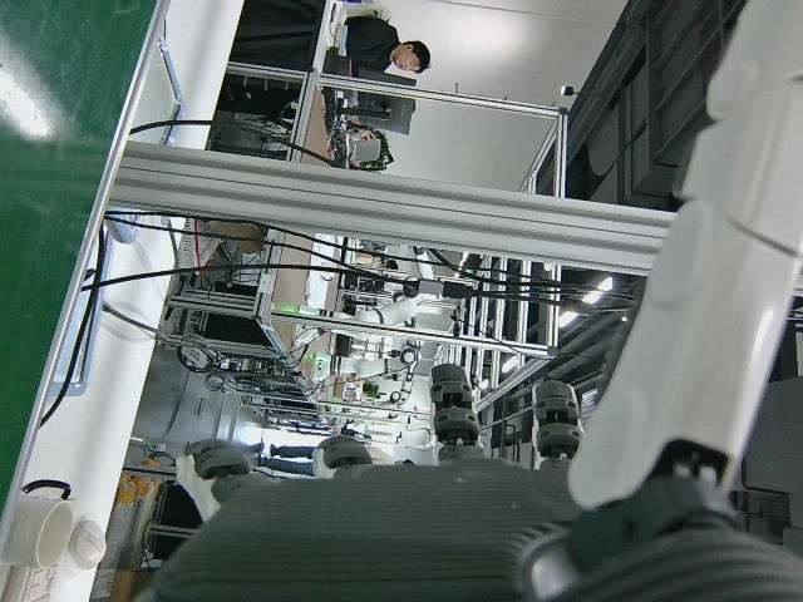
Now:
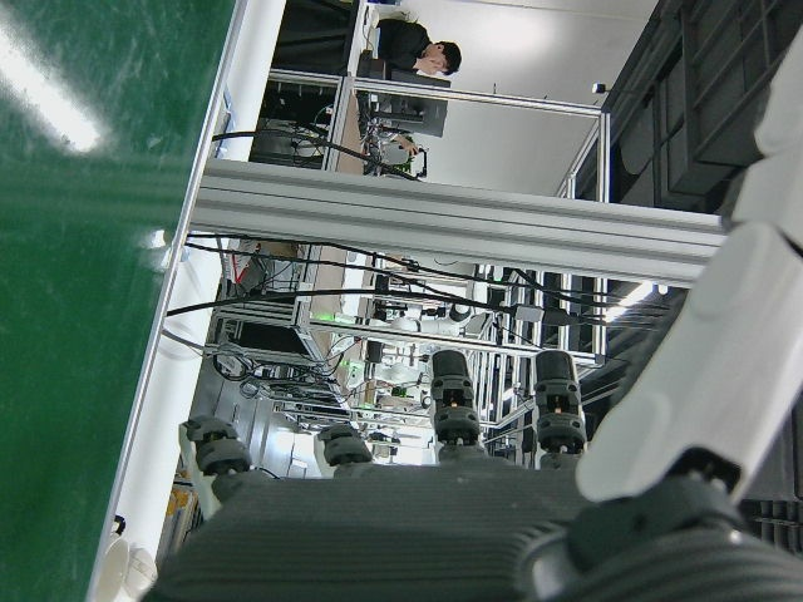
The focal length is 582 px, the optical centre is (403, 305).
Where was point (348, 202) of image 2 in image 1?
[264, 185]
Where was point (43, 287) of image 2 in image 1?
out of view
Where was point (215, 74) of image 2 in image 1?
[134, 67]
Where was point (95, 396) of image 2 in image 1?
[12, 337]
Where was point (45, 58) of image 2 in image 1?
out of view
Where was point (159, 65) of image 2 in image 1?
[74, 58]
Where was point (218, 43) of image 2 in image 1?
[138, 39]
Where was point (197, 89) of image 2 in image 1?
[115, 79]
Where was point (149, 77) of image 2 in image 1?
[63, 67]
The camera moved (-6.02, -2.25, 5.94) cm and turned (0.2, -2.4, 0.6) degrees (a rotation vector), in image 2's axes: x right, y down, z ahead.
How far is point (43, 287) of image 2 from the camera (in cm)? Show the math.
Same point in image 1: out of view, so can't triangulate
Depth ≈ 22.3 cm
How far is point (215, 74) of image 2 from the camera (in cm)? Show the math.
Same point in image 1: (134, 67)
Lens distortion: small
Without the rotation = (134, 67) rotated by (-0.2, 2.4, -0.6) degrees = (161, 76)
Parallax in x = 161 - 215 = -54 px
Pixels from centre = 161 - 403 = -242 px
Depth = (focal length * move right - pixels from centre * move ahead) / parallax = (582 * (-6.02) - (-242) * 5.94) / (-54) = (-3503.64 - (-1437.48)) / (-54) = -2066.16 / (-54) = 38.3 cm
